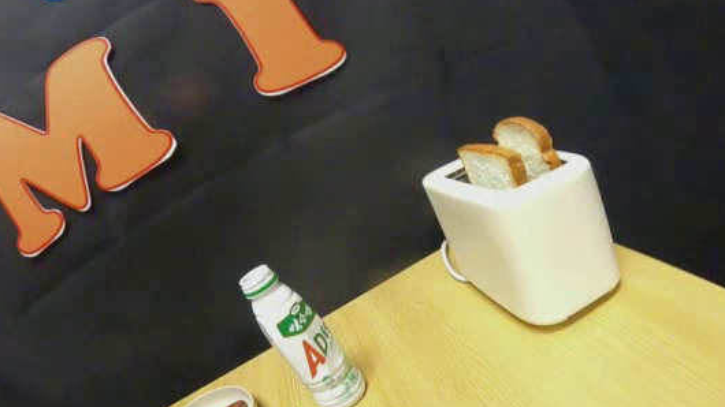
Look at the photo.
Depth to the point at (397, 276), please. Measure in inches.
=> roughly 27.1 inches
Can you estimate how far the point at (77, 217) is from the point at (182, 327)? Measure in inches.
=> roughly 11.5 inches
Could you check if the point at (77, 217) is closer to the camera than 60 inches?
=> yes
